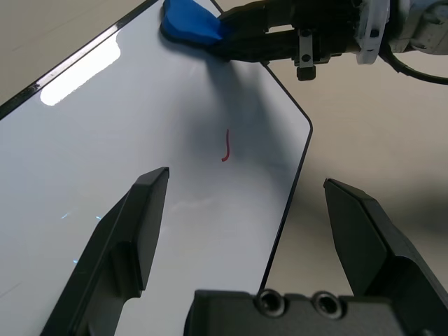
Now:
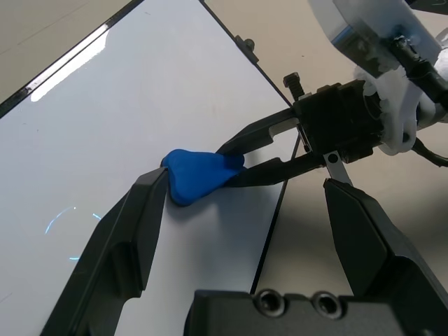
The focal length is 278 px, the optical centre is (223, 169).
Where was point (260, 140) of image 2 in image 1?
moved
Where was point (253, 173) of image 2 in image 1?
moved
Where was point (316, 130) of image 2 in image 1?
moved
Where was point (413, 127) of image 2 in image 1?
moved
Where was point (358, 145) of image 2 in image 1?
moved
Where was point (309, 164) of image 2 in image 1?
moved
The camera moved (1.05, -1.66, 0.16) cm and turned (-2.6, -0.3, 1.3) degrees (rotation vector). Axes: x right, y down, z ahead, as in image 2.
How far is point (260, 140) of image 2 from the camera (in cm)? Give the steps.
Match in image 1: it moved, so can't triangulate
Depth by eye ≈ 23.0 cm
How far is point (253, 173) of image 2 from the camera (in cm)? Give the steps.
Match in image 1: it moved, so can't triangulate
Depth by eye ≈ 23.4 cm
